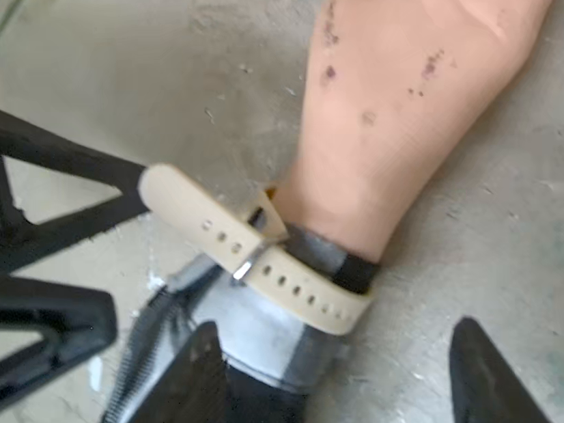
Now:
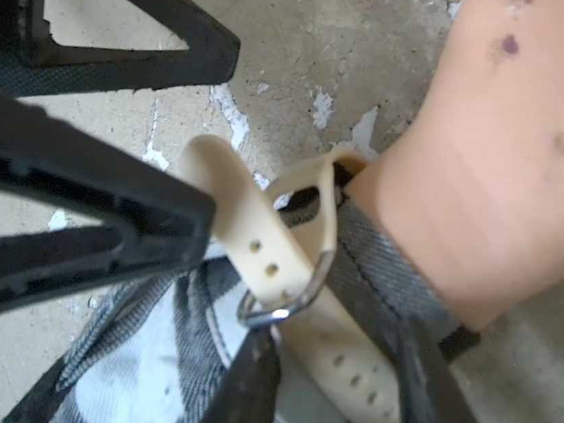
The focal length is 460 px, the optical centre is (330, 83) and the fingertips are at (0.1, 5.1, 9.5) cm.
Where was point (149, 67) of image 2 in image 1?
[95, 216]
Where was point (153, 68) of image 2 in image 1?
[98, 216]
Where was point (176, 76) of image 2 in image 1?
[116, 215]
